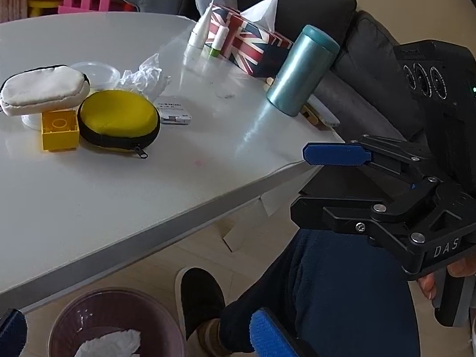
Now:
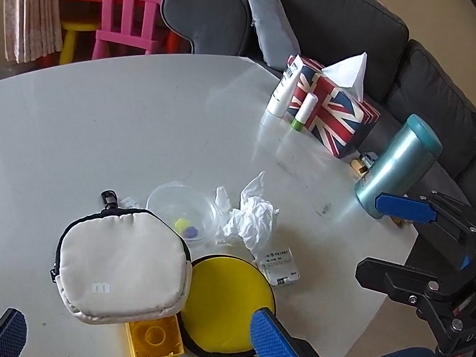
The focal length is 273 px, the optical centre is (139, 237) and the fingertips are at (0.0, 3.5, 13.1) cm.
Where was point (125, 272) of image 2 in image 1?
[42, 86]
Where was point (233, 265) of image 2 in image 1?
[123, 92]
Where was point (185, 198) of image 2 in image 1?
[97, 70]
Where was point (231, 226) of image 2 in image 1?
[126, 78]
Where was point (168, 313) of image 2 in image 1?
[67, 102]
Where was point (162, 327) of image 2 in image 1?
[65, 118]
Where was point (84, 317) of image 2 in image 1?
[11, 108]
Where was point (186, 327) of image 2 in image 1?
[82, 118]
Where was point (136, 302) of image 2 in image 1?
[45, 95]
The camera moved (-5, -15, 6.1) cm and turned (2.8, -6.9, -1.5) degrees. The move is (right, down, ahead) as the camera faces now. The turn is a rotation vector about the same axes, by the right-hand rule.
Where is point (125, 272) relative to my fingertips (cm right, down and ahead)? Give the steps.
Match in image 1: (42, 86)
Lens distortion: too large to triangulate
Depth: about 16.3 cm
Right of the camera = (x - centre x) * depth / focal length = (125 - 139) * 16.3 / 273 = -0.8 cm
Down from the camera = (y - centre y) * depth / focal length = (272 - 237) * 16.3 / 273 = 2.1 cm
Offset = (right, down, depth) - fingertips = (-0.8, 2.1, 16.3) - (0.0, 3.5, 13.1) = (-0.8, -1.4, 3.2) cm
Would the fingertips close on that exact spot? no
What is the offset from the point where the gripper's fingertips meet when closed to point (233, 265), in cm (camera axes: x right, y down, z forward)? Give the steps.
Match in image 1: (123, 92)
Lens distortion: too large to triangulate
Depth: about 18.6 cm
Right of the camera: about 6.7 cm
Down from the camera: about 2.0 cm
Offset = (right, down, depth) - fingertips = (6.7, 2.0, 18.6) - (0.0, 3.5, 13.1) = (6.7, -1.5, 5.5) cm
Would the fingertips close on that exact spot? no
